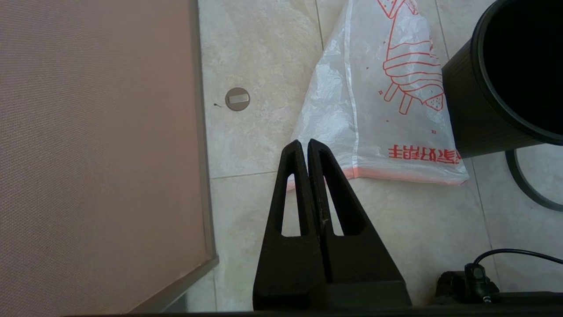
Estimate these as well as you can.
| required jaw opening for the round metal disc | 0.06 m |
